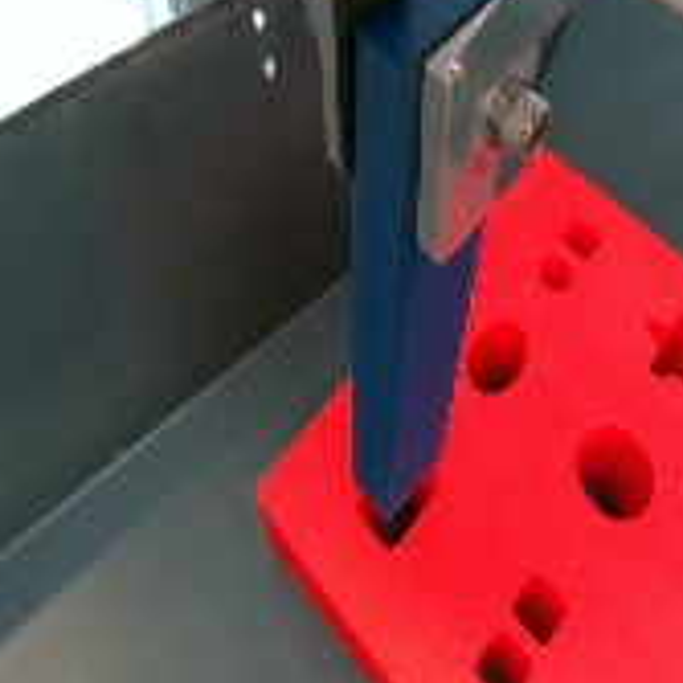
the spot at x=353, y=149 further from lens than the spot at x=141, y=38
no
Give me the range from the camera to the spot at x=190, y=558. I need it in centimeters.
Close to 33.8 centimeters.
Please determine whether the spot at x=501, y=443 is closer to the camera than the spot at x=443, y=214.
no
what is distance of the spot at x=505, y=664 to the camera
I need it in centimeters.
27.9 centimeters.
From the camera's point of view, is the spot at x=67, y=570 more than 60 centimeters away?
no
